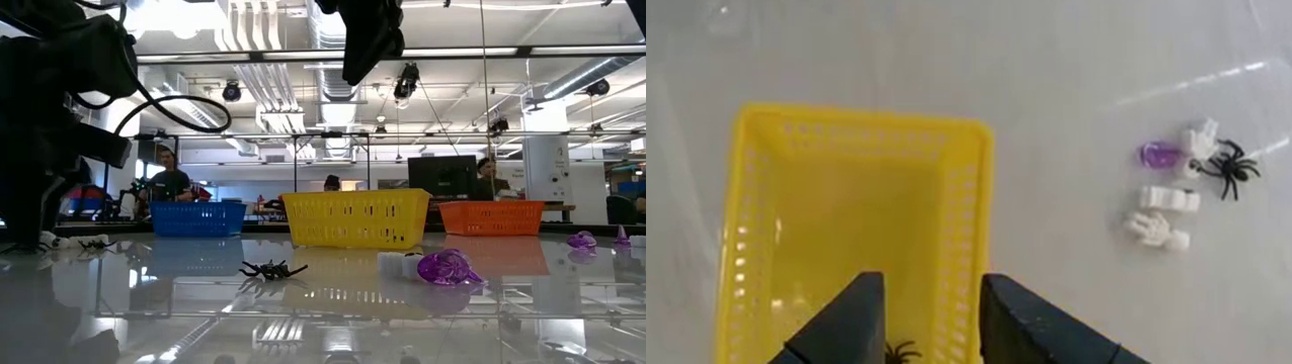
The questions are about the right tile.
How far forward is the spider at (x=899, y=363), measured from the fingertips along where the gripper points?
155 millimetres
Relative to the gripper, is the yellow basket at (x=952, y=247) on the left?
No
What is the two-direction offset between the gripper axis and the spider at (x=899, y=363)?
Left 8 millimetres and down 124 millimetres
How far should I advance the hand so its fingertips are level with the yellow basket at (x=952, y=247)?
165 millimetres
